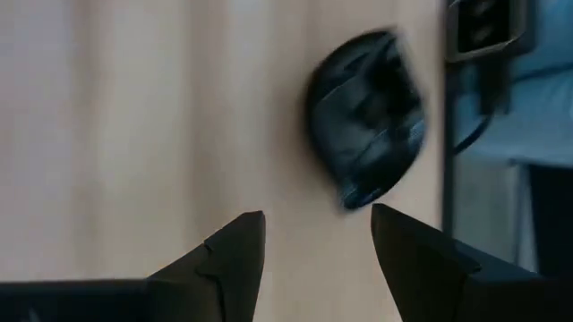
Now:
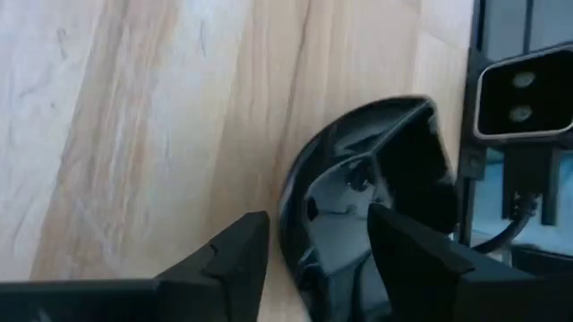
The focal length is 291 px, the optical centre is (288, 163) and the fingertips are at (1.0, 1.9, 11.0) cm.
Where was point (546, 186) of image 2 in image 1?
[504, 86]
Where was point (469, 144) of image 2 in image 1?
[448, 63]
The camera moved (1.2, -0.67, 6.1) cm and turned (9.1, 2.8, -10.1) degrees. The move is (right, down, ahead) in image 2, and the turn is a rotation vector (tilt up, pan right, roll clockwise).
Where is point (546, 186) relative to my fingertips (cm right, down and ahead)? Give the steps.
Match in image 1: (504, 86)
Lens distortion: small
With the camera's turn undone = (504, 86) rotated by (-9.1, -2.8, 10.1) degrees = (485, 171)
Shift in x = 485 - 546 = -61 px
Pixels from centre = 485 - 288 = 197 px
Depth = (focal length × move right - pixels from centre × move ahead) / shift = (291 × 1.2 - 197 × 6.1) / (-61) = (349.2 - 1201.7) / (-61) = -852.5 / (-61) = 14.0 cm
Right of the camera ≈ 12.6 cm
Down from the camera ≈ 1.1 cm
From the fingertips = (right, down, depth) - fingertips = (12.6, 1.1, 14.0) - (1.0, 1.9, 11.0) = (11.6, -0.8, 3.0) cm
Is that point where the fingertips would close? no
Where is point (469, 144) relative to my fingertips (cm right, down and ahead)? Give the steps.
Match in image 1: (448, 63)
Lens distortion: small
With the camera's turn undone = (448, 63) rotated by (-9.1, -2.8, 10.1) degrees = (435, 140)
Shift in x = 435 - 469 = -34 px
Pixels from centre = 435 - 288 = 147 px
Depth = (focal length × move right - pixels from centre × move ahead) / shift = (291 × 1.2 - 147 × 6.1) / (-34) = (349.2 - 896.7) / (-34) = -547.5 / (-34) = 16.1 cm
Right of the camera = (x - centre x) × depth / focal length = (469 - 288) × 16.1 / 291 = 10.0 cm
Down from the camera = (y - centre y) × depth / focal length = (144 - 163) × 16.1 / 291 = -1.1 cm
From the fingertips = (right, down, depth) - fingertips = (10.0, -1.1, 16.1) - (1.0, 1.9, 11.0) = (9.0, -3.0, 5.1) cm
Is that point where the fingertips would close? no
